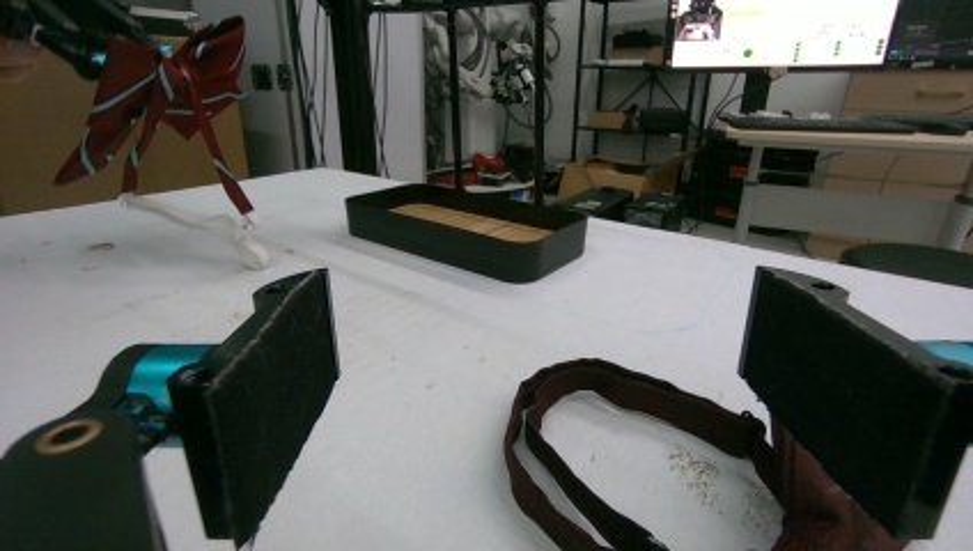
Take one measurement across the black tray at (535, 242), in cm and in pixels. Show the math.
Real span ≈ 19.9 cm
Edges: (348, 208), (579, 254)
Span in pixels = √((579 − 348)² + (254 − 208)²) = 236 px
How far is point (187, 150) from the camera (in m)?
1.81
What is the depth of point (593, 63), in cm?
287.6
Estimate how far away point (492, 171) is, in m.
2.95
